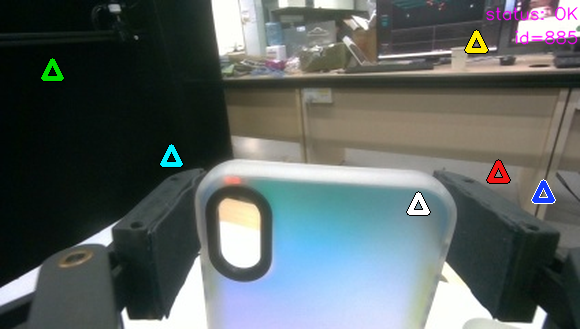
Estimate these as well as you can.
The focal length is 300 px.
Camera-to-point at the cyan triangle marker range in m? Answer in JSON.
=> {"value_m": 1.60}
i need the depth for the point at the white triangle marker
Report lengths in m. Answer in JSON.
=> {"value_m": 0.07}
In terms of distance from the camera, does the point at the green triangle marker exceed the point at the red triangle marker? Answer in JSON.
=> {"value": false}
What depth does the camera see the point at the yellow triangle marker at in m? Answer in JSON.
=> {"value_m": 1.53}
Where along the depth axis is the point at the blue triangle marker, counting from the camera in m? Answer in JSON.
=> {"value_m": 1.34}
